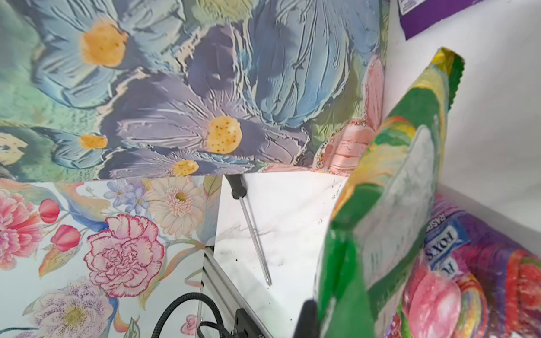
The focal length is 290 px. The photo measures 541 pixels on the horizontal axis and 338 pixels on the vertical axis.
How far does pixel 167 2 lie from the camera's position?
133 millimetres

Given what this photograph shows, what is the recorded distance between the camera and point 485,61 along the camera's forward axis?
0.17 metres

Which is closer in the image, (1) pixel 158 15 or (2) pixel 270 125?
(1) pixel 158 15

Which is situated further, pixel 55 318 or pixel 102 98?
pixel 55 318

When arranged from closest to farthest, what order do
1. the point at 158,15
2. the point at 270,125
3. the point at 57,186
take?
1. the point at 158,15
2. the point at 270,125
3. the point at 57,186

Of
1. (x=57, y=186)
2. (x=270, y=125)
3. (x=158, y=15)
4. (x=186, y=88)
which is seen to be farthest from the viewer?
(x=57, y=186)

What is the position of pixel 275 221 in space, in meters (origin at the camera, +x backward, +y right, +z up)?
(-0.419, 0.010, -0.068)

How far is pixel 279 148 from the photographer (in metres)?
0.20

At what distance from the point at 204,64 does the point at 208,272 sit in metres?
0.58

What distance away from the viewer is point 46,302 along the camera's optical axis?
588 millimetres

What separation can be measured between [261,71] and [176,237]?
1.854ft

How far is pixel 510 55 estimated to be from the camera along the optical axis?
15.9 centimetres

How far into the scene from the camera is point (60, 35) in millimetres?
127

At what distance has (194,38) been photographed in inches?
5.70

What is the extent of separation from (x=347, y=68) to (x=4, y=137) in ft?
0.70

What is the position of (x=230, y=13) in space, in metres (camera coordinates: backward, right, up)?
(-0.147, -0.019, 0.073)

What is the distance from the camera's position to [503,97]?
162 millimetres

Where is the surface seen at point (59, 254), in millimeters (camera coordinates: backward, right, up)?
(-585, -360, -138)

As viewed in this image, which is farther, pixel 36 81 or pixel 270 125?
pixel 270 125

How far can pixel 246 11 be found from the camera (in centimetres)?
15.0

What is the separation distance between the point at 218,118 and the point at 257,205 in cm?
30.9

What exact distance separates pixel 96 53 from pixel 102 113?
0.092 feet

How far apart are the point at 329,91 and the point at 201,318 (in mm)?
616
